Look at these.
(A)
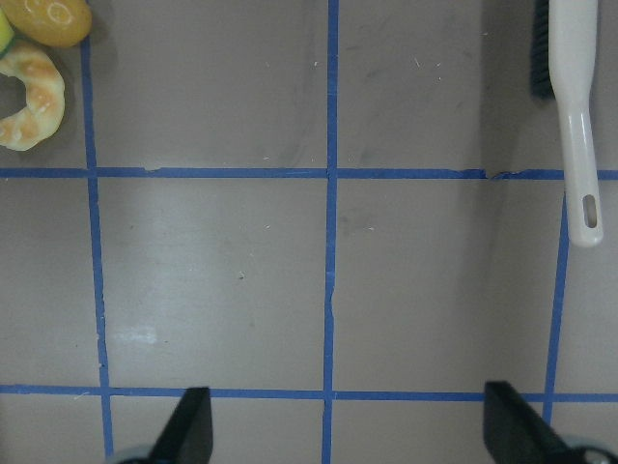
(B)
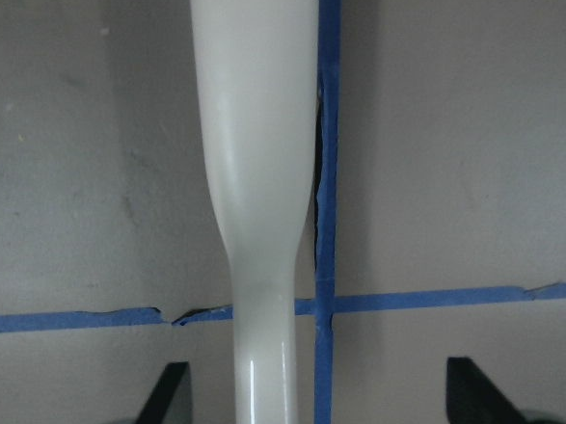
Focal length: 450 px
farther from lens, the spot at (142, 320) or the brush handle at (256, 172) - the spot at (142, 320)
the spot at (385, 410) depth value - 10 inches
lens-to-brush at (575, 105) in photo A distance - 15 inches
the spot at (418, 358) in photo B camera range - 10 inches
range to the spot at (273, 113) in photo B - 6 inches
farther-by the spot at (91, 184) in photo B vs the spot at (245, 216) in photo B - 2 inches
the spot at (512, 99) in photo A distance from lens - 17 inches
